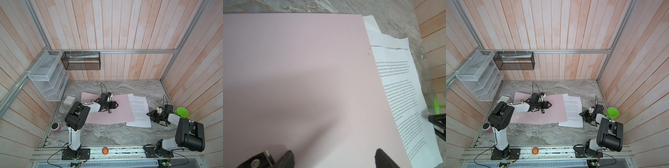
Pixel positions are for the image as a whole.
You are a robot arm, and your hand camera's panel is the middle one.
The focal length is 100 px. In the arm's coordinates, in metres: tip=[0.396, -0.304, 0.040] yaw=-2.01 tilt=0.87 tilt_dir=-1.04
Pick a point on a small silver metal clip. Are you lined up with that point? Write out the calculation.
Small silver metal clip: pixel (259, 162)
Going straight down, the gripper lands at: (321, 150)
Error right in the picture ≈ -0.055 m
Error up in the picture ≈ -0.001 m
Picture right, in the arm's axes = (cos(yaw), sin(yaw)) = (cos(-2.01), sin(-2.01)) = (-0.425, -0.905)
Picture up, in the arm's axes = (-sin(yaw), cos(yaw)) = (0.905, -0.425)
Move = error right × picture right + error up × picture up = -0.055 × (-0.425, -0.905) + (-0.001) × (0.905, -0.425) = (0.022, 0.050) m
New position = tip + move = (0.396, -0.304) + (0.022, 0.050) = (0.418, -0.254) m
Distance to move = √(0.022² + 0.050²) = 0.055 m
Lined up (within 0.02 m)? 0.055 ≥ 0.02, so no
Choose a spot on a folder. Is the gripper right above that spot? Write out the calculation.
Folder: pixel (285, 72)
Going straight down, the gripper lands at: (321, 150)
Error right in the picture ≈ -0.042 m
Error up in the picture ≈ 0.074 m
Picture right, in the arm's axes = (cos(yaw), sin(yaw)) = (cos(-2.01), sin(-2.01)) = (-0.425, -0.905)
Picture up, in the arm's axes = (-sin(yaw), cos(yaw)) = (0.905, -0.425)
Move = error right × picture right + error up × picture up = -0.042 × (-0.425, -0.905) + 0.074 × (0.905, -0.425) = (0.085, 0.007) m
New position = tip + move = (0.396, -0.304) + (0.085, 0.007) = (0.481, -0.297) m
Distance to move = √(0.085² + 0.007²) = 0.085 m
Lined up (within 0.02 m)? 0.085 ≥ 0.02, so no
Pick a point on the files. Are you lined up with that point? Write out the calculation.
Files: pixel (397, 90)
Going straight down, the gripper lands at: (321, 150)
Error right in the picture ≈ 0.194 m
Error up in the picture ≈ 0.091 m
Picture right, in the arm's axes = (cos(yaw), sin(yaw)) = (cos(-2.01), sin(-2.01)) = (-0.425, -0.905)
Picture up, in the arm's axes = (-sin(yaw), cos(yaw)) = (0.905, -0.425)
Move = error right × picture right + error up × picture up = 0.194 × (-0.425, -0.905) + 0.091 × (0.905, -0.425) = (0.000, -0.214) m
New position = tip + move = (0.396, -0.304) + (0.000, -0.214) = (0.396, -0.518) m
Distance to move = √(0.000² + (-0.214)²) = 0.214 m
Lined up (within 0.02 m)? 0.214 ≥ 0.02, so no
